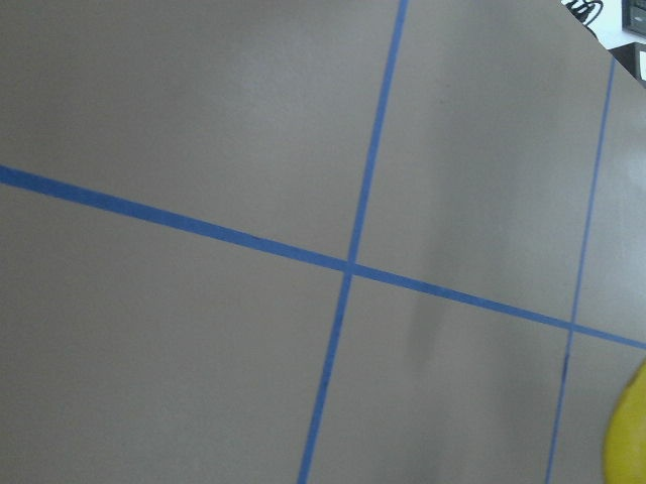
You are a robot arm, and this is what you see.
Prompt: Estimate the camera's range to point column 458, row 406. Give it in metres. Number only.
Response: 0.534

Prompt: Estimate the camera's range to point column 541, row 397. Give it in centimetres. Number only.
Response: 63.2

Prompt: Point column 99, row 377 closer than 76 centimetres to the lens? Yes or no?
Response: yes

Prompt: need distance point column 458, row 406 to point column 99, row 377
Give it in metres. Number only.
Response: 0.390

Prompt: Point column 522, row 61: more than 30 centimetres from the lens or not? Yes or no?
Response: yes

